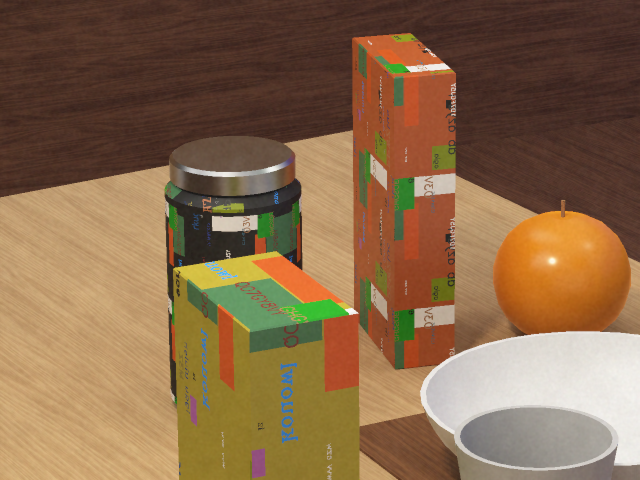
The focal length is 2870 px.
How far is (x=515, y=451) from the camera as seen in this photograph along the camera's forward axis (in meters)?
1.44

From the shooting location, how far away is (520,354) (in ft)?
5.29

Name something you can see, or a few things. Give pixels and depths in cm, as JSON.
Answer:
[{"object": "box", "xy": [404, 198], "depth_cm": 166.1}]

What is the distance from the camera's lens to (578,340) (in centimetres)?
161.9

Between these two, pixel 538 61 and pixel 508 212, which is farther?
pixel 538 61

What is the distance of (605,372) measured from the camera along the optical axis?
1.61m

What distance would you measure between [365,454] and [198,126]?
3.17m

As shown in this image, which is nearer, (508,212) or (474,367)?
(474,367)

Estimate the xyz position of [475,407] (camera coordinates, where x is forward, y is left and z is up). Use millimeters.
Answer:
(1584, -86, -92)

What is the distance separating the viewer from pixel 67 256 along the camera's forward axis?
1.89 metres

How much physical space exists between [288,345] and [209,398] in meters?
0.07

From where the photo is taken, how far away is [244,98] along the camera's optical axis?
15.575 ft

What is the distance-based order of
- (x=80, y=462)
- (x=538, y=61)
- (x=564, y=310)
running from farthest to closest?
(x=538, y=61) → (x=564, y=310) → (x=80, y=462)

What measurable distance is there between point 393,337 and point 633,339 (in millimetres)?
153

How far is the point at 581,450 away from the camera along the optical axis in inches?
56.40

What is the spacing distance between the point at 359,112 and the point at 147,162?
300.2 centimetres

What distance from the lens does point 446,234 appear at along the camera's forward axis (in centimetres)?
167.6

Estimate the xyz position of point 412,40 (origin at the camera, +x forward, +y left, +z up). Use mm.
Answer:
(1709, -55, 119)
